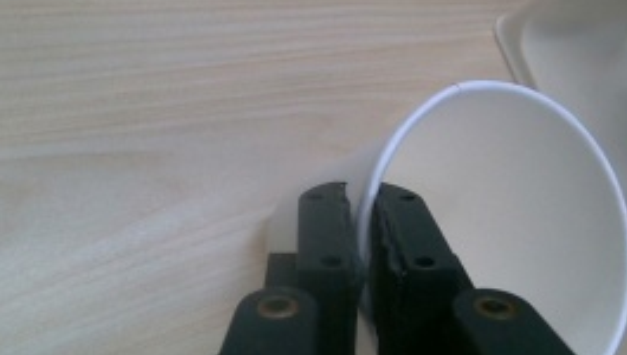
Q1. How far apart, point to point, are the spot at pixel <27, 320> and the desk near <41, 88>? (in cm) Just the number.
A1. 8.4

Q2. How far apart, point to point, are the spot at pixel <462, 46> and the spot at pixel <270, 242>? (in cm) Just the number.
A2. 16.1

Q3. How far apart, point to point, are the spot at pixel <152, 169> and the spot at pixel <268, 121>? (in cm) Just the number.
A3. 5.3

